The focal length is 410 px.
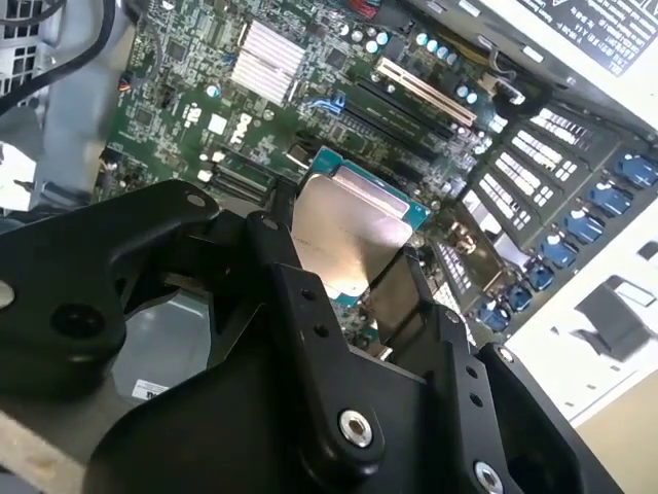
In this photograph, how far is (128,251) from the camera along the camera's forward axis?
0.260 ft

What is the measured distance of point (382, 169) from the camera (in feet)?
1.144

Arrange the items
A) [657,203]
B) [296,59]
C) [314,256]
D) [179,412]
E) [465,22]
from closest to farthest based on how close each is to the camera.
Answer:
[179,412] < [314,256] < [657,203] < [465,22] < [296,59]

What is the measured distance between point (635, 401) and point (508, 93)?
90.32 inches

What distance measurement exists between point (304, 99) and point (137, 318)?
251 millimetres

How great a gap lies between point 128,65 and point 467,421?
0.336 m

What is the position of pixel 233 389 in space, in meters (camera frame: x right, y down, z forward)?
(-0.016, 0.024, 0.069)

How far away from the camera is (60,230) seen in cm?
7.5

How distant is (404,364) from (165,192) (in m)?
0.078

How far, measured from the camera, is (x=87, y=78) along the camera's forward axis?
1.058ft

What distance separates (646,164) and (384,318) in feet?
0.591

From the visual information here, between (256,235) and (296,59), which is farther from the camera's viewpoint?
(296,59)

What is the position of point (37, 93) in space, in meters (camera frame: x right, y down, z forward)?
(-0.235, -0.123, 0.325)

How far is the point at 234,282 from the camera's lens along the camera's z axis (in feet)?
0.340

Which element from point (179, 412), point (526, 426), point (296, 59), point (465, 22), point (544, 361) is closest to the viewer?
point (179, 412)

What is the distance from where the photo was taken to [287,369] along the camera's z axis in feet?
0.236

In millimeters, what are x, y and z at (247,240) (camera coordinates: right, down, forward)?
(-21, -2, 106)

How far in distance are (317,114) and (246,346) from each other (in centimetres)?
27.3

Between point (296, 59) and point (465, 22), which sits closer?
point (465, 22)

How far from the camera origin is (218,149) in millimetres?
338

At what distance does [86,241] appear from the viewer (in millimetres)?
76

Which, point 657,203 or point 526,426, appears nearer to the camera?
point 526,426

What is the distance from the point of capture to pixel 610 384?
1.762ft
